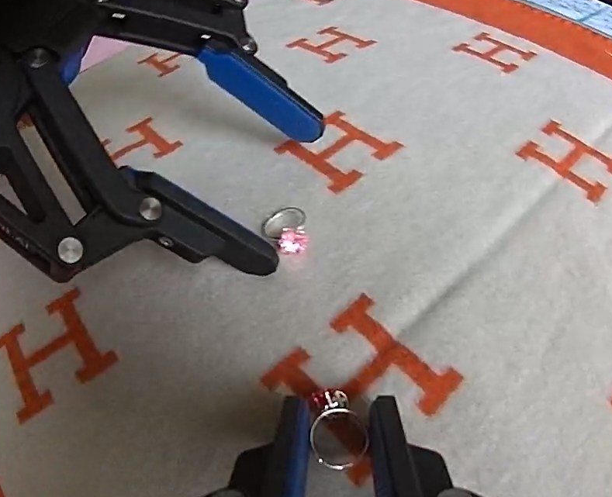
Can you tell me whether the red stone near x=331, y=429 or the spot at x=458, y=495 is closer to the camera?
the spot at x=458, y=495
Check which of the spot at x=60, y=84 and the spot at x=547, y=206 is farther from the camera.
the spot at x=547, y=206
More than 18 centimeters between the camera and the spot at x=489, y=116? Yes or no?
yes
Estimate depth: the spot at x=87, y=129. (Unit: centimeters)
approximately 12.5 centimeters
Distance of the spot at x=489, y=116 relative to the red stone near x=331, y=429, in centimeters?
approximately 17.5 centimeters
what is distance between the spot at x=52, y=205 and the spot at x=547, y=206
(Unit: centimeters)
approximately 17.8 centimeters
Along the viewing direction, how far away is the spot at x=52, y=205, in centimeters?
approximately 11.7 centimeters
